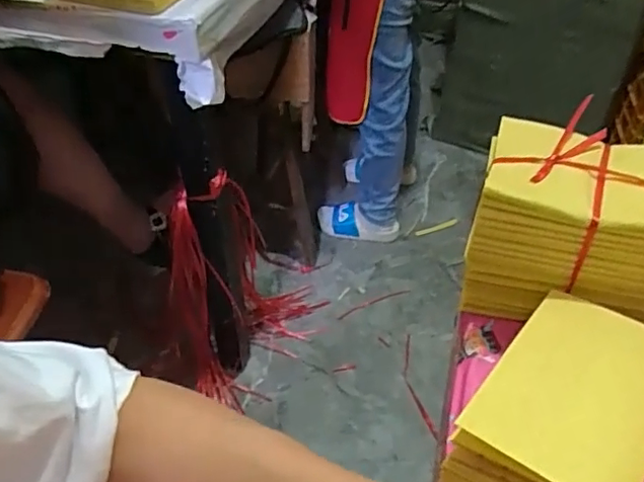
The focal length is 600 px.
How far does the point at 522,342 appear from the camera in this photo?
16.94 inches

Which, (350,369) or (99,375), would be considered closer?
(99,375)

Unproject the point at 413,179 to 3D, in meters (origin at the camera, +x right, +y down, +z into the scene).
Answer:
(0.272, -0.182, 1.766)

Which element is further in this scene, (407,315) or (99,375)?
(407,315)

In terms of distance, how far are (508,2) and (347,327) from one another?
1.016 meters

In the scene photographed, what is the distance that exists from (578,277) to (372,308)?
1.022m

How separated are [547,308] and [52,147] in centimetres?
100.4

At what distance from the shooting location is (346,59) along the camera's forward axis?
1304 mm

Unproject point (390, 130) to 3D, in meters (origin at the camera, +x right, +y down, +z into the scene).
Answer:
(0.167, -0.268, 1.435)

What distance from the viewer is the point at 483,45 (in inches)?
71.15

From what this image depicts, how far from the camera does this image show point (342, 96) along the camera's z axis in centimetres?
137.3

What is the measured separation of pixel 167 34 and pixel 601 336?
0.665 metres

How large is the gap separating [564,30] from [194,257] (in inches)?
49.59

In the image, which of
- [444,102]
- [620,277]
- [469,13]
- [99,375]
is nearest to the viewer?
[99,375]

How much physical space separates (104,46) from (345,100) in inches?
24.51

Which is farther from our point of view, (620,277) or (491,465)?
(620,277)

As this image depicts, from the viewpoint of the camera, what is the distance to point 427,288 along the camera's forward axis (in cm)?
153.6

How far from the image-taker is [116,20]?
0.818 metres

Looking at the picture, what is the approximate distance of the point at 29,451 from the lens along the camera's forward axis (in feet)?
0.906

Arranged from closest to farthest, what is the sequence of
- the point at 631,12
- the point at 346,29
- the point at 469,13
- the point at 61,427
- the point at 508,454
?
1. the point at 61,427
2. the point at 508,454
3. the point at 346,29
4. the point at 631,12
5. the point at 469,13

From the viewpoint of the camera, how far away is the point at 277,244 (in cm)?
176.0

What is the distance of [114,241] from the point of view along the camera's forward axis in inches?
47.85

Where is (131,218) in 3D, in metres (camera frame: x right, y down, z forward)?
(-0.384, -0.046, 1.221)
